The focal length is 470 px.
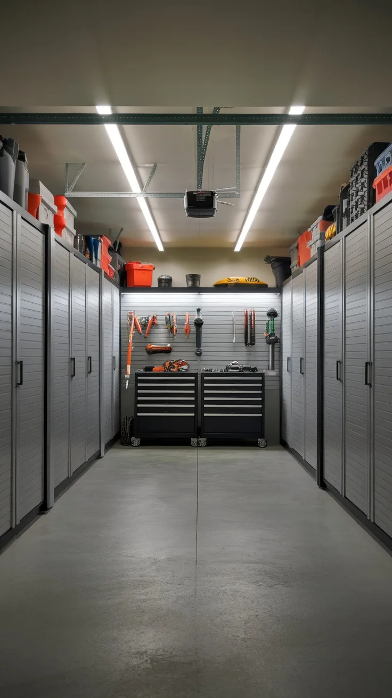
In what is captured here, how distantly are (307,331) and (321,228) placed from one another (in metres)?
1.10

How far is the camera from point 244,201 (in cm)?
562

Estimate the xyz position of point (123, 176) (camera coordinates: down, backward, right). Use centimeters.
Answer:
(-179, -491, -75)

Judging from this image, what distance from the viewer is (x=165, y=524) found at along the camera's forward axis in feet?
11.1

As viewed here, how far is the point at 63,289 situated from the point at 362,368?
2.57 meters

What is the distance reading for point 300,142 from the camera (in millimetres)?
3965

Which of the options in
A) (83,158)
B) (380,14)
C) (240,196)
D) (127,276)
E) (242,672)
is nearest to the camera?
(242,672)

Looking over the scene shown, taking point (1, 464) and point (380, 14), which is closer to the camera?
point (380, 14)

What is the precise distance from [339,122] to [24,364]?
2624mm

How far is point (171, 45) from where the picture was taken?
2480mm

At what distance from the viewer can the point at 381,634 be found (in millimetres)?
2025

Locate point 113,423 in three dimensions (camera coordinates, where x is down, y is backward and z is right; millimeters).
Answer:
(1032, -6566, -1150)

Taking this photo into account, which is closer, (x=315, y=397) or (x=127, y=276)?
(x=315, y=397)

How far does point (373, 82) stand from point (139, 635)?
122 inches

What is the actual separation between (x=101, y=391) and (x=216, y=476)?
5.80 ft

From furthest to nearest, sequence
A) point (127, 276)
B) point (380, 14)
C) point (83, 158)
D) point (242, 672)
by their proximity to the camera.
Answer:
point (127, 276)
point (83, 158)
point (380, 14)
point (242, 672)

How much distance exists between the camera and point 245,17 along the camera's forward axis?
2.29 m

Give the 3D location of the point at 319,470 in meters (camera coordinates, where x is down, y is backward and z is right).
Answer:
(1.14, -4.45, 1.16)

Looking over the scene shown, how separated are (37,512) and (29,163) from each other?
3.18 metres

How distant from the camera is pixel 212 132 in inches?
152

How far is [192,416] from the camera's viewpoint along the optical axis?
664 cm

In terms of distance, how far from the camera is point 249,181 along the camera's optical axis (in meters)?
4.96

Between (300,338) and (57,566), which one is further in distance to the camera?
(300,338)
